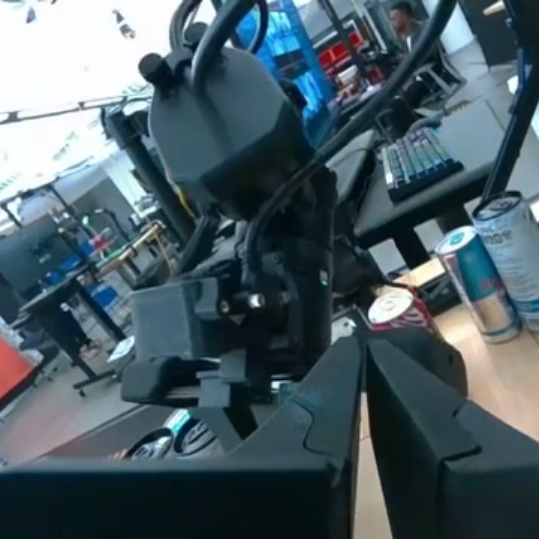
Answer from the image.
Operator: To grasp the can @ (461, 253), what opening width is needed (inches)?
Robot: Around 2 in
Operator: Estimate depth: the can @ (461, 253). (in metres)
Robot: Around 0.53 m
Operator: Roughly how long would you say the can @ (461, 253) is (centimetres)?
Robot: Around 14 cm
